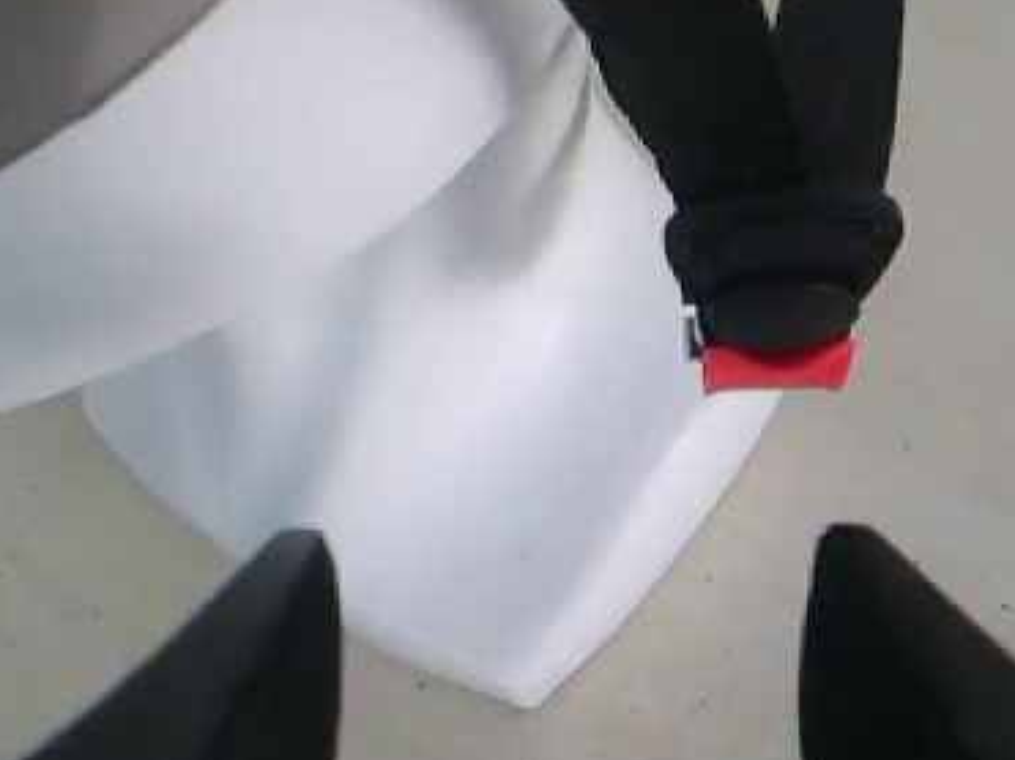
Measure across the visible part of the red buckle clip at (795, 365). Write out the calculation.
Physical size: about 2.3 cm
Opposite edges: (701, 373), (851, 361)
Apparent size = sqrt((851 - 701)^2 + (373 - 361)^2) = 150 px
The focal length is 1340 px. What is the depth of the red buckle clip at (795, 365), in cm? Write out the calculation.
Depth = focal length * physical size / apparent size = 1340 * 2.3 / 150 = 20.5 cm
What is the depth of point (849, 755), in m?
0.10
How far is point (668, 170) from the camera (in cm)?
18.0
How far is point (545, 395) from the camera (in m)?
0.29
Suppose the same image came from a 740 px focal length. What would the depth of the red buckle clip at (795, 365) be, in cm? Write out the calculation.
Depth = focal length * physical size / apparent size = 740 * 2.3 / 150 = 11.3 cm
